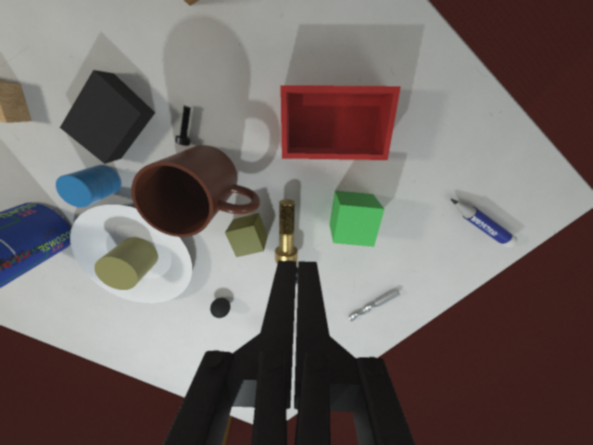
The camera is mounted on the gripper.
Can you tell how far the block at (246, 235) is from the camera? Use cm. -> 28.5 cm
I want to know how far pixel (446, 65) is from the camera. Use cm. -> 23.6 cm
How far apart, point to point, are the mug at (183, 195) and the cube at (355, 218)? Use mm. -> 203 mm
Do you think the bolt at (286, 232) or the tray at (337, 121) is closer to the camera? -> The tray
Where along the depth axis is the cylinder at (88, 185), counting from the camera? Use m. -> 0.253 m
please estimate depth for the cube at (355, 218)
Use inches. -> 10.2 in
